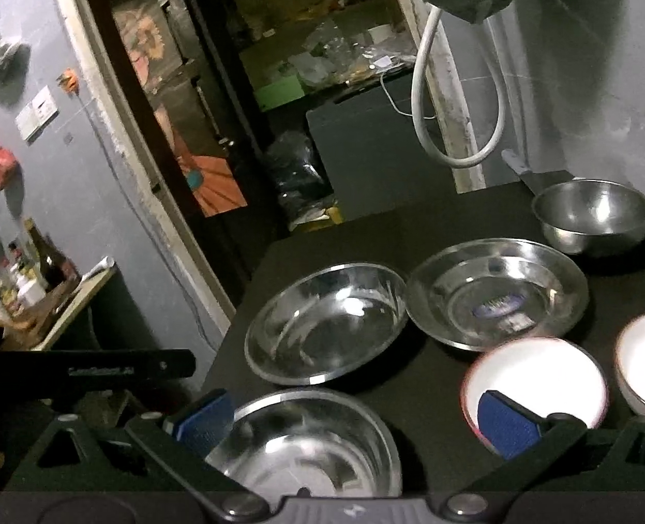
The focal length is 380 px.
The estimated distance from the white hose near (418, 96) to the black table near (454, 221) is 25.1cm.
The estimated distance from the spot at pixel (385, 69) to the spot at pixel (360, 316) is 101.6cm.
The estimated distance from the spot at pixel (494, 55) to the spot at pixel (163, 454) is 77.5cm.
